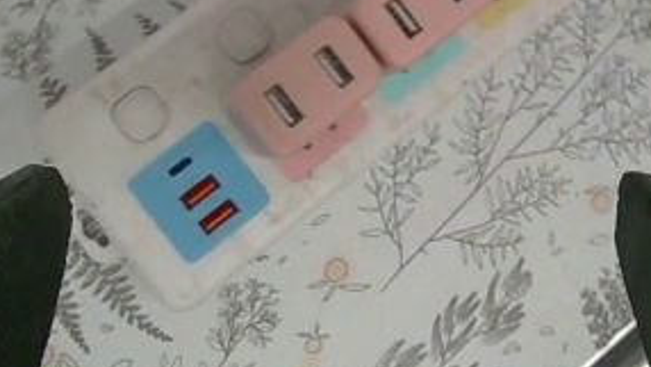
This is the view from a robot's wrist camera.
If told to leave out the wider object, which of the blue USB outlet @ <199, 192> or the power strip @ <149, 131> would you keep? the blue USB outlet
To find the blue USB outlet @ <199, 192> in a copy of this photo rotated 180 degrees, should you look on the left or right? right
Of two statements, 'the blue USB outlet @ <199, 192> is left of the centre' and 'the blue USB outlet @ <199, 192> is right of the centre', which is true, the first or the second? the first
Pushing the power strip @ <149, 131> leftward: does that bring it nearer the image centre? no
